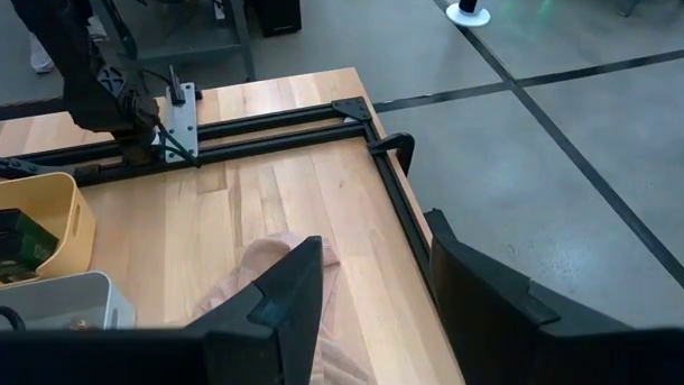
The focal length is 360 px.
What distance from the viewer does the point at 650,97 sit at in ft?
6.936

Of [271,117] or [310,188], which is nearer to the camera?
[310,188]

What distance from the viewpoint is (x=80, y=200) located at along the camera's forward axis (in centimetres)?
48.5

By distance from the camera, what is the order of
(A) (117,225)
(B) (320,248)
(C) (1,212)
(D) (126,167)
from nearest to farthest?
(B) (320,248), (C) (1,212), (A) (117,225), (D) (126,167)

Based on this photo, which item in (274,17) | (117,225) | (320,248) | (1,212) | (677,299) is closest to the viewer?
(320,248)

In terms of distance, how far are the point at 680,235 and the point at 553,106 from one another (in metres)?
0.865

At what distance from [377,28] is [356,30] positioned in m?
0.151

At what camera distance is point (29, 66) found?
2.113m

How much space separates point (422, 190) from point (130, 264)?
1358mm

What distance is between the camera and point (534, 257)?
1.486 m

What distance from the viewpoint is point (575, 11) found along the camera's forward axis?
2.668 meters

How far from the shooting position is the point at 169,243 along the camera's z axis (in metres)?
0.518

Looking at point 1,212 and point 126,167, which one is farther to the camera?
point 126,167

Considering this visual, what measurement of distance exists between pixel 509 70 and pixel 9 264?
8.047ft

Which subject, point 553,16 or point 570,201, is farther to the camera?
point 553,16

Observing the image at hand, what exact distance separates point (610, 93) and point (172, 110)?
7.936 feet

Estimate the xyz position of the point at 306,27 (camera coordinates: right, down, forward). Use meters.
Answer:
(-0.243, -1.127, 2.485)

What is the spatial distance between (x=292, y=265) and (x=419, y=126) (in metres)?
1.928

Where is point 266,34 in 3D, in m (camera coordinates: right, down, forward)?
(-0.500, -1.042, 2.392)

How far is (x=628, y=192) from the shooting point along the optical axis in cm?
169.0

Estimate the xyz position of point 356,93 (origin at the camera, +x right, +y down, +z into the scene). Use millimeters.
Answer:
(27, -192, 711)

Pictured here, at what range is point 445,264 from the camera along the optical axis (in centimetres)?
9.2

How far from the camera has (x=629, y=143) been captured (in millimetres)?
1886
